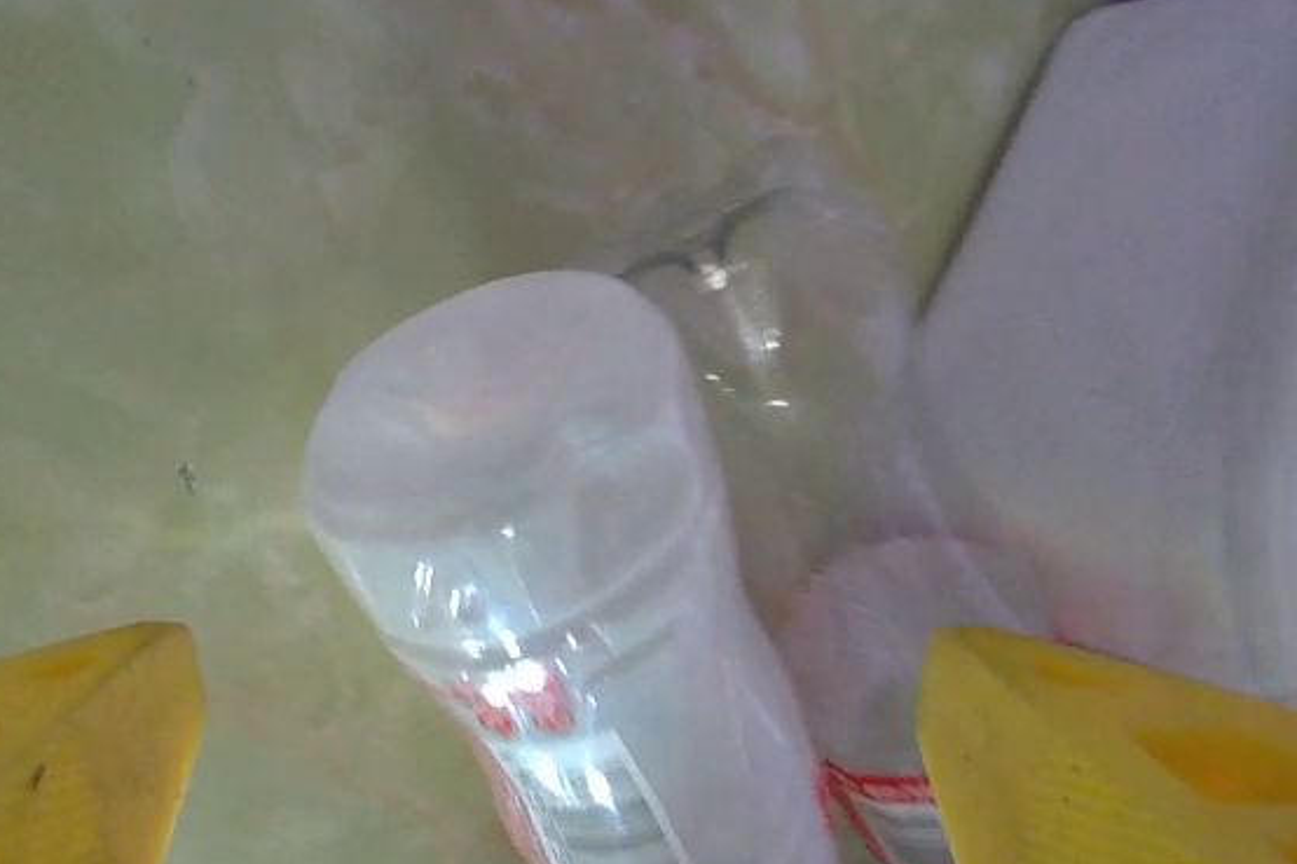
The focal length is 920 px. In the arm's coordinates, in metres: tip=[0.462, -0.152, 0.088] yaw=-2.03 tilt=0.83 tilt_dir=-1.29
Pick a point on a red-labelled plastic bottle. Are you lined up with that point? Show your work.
Red-labelled plastic bottle: pixel (513, 471)
Going straight down, the gripper lands at: (488, 587)
Offset right in the image ≈ 0.004 m
Offset up in the image ≈ 0.013 m
Image right, in the arm's axes = (cos(yaw), sin(yaw)) = (cos(-2.03), sin(-2.03)) = (-0.443, -0.896)
Image up, in the arm's axes = (-sin(yaw), cos(yaw)) = (0.896, -0.443)
Move = offset right × image right + offset up × image up = 0.004 × (-0.443, -0.896) + 0.013 × (0.896, -0.443) = (0.010, -0.009) m
Target = tip + move = (0.462, -0.152) + (0.010, -0.009) = (0.472, -0.161) m
Distance to move = √(0.010² + (-0.009)²) = 0.013 m
Lined up (within 0.02 m)? 0.013 < 0.02, so yes
